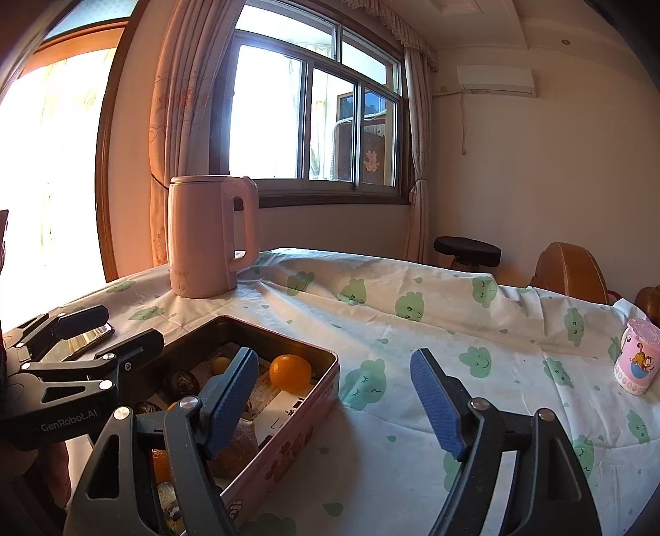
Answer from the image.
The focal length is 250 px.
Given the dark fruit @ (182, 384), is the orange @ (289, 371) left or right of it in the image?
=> right
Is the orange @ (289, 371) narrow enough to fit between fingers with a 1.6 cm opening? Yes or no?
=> no
